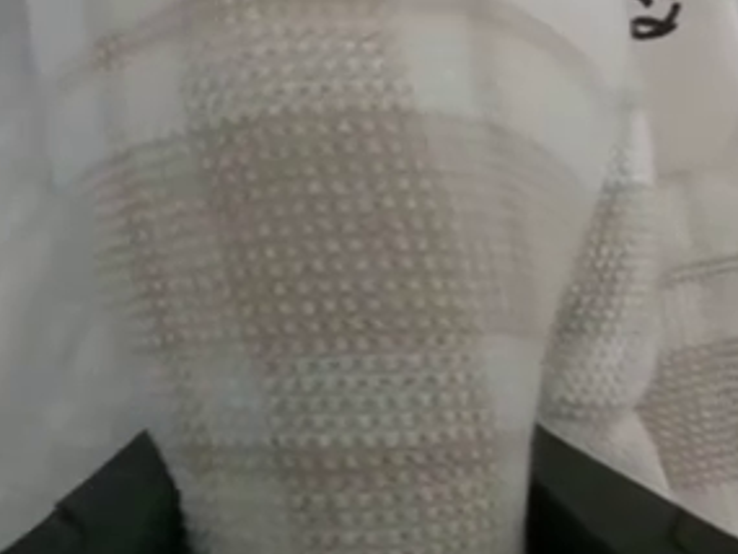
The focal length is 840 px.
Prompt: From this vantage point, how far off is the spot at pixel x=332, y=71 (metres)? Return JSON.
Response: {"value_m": 0.076}

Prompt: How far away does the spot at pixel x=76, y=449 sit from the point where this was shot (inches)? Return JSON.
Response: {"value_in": 4.2}

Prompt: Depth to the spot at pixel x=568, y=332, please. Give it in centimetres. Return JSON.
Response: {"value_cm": 10.9}

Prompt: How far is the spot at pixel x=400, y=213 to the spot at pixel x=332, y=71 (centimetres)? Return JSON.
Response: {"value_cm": 1.4}

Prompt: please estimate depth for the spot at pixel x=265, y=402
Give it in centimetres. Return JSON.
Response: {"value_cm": 7.3}

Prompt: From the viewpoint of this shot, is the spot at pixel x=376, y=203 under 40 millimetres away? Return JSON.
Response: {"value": false}

